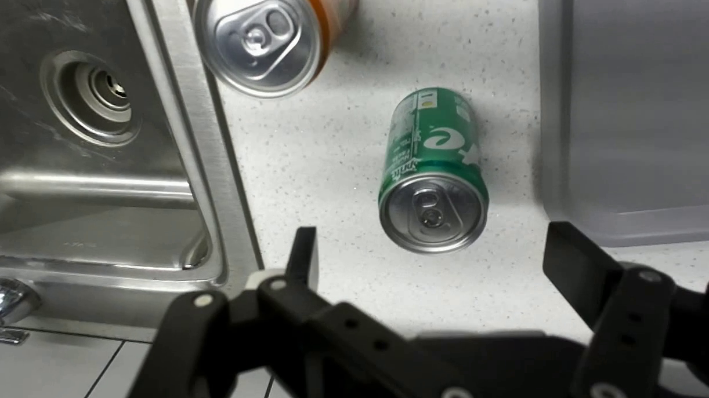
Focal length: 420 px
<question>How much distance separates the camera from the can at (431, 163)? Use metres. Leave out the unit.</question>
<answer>0.206</answer>
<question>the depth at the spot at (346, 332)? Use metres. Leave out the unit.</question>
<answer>0.088</answer>
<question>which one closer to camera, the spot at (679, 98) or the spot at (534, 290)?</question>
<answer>spot at (679, 98)</answer>
